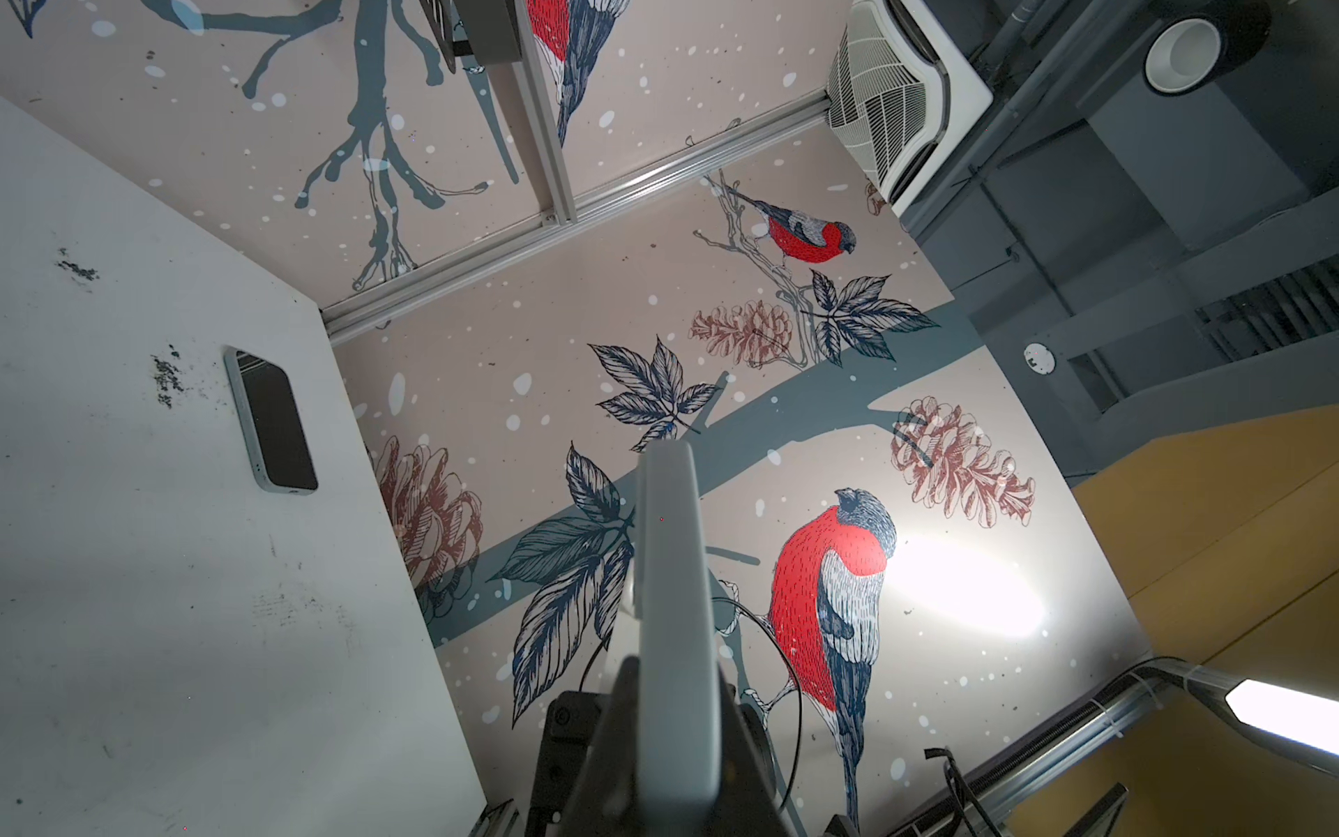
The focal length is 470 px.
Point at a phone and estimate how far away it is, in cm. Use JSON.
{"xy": [262, 390], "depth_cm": 50.2}
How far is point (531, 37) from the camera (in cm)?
51.6
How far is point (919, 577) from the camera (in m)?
0.706
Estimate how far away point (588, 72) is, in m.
0.628
